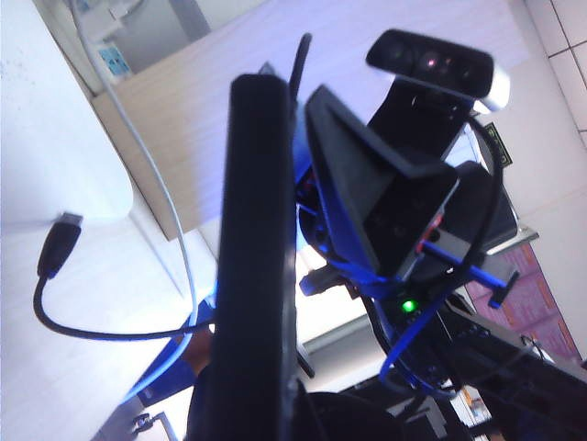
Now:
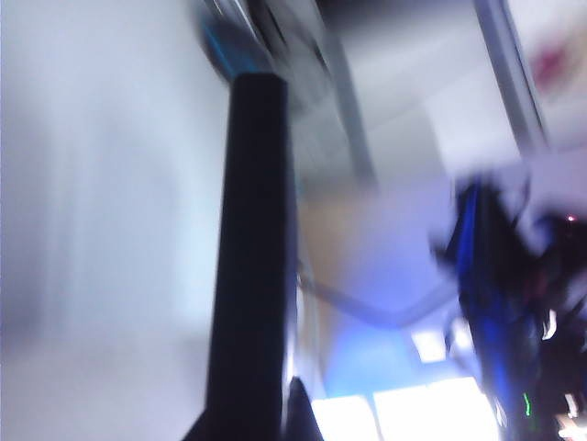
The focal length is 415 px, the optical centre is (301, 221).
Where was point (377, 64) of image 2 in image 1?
out of view
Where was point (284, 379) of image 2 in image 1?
moved
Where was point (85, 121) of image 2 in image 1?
out of view
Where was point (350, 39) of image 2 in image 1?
out of view
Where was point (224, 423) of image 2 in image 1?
on the gripper
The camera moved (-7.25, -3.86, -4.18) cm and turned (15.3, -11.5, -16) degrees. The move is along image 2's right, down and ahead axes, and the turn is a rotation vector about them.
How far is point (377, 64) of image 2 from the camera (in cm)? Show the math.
In image 1: out of view, so can't triangulate
Depth by eye: about 81.0 cm
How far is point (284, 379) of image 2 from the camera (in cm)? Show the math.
In image 1: it moved, so can't triangulate
Depth by eye: about 7.5 cm
